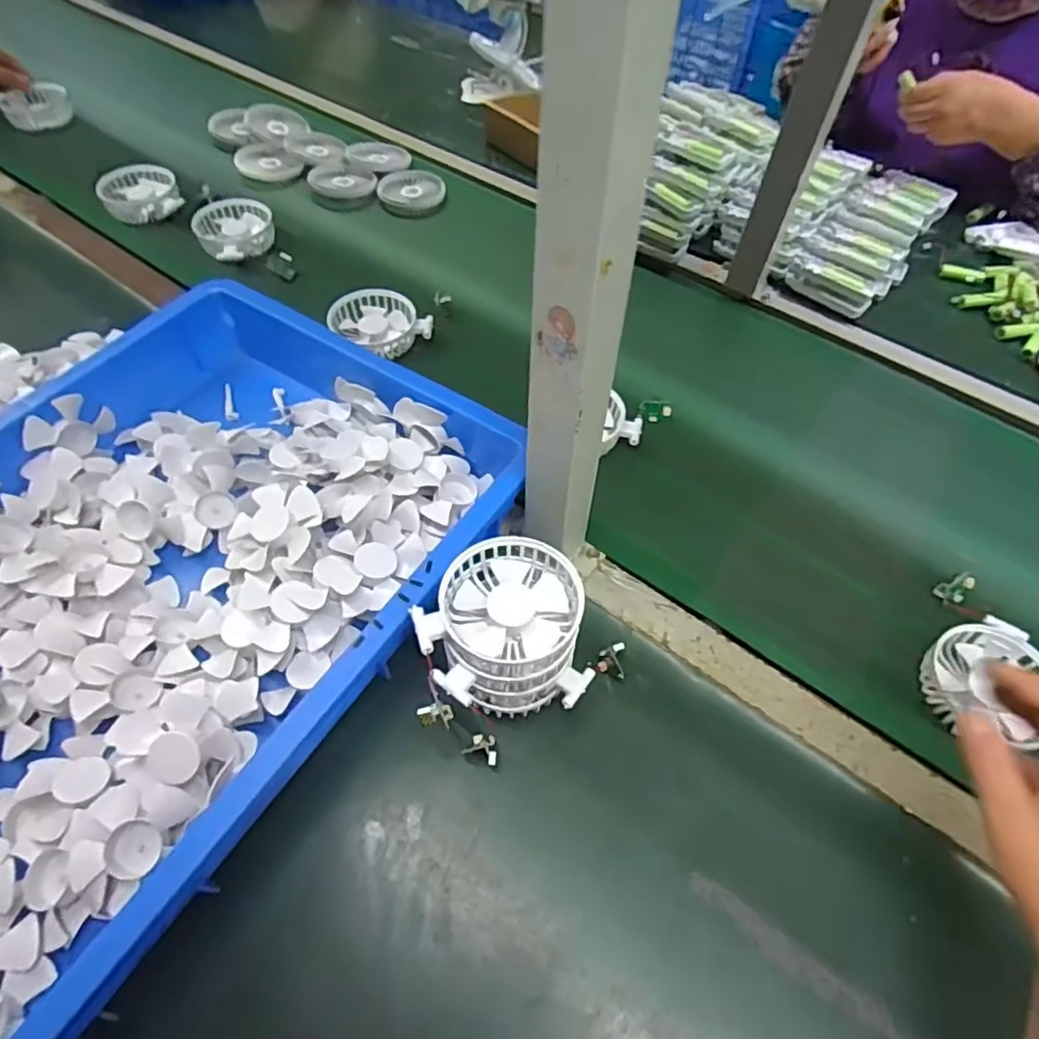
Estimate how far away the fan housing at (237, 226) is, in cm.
77.6
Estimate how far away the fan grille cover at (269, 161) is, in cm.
88.6
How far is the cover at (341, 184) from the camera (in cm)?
86.5
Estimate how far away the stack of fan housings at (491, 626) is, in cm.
44.3
